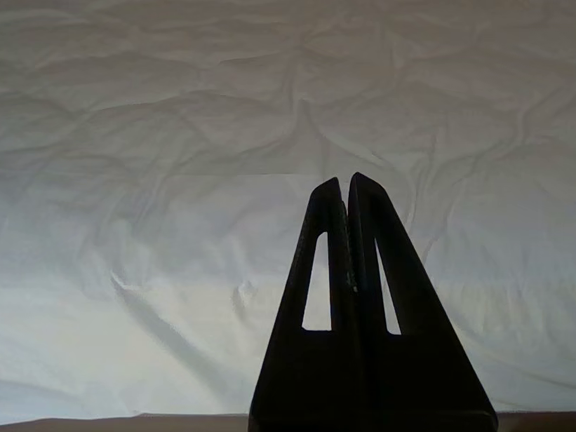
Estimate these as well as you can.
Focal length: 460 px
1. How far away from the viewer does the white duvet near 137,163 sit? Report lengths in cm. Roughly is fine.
around 55 cm
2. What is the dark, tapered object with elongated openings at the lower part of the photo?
A robotic gripper
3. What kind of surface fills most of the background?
A wrinkled, pale sheet-like surface
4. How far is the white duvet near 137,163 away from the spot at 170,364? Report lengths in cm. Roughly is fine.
around 24 cm
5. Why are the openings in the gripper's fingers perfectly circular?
The openings are not circular; they are elongated and narrow toward the tips.
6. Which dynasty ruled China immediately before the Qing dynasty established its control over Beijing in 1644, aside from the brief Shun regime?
The Ming dynasty ruled China before the Qing dynasty, aside from the brief Shun regime.
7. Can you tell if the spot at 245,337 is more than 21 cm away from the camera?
yes
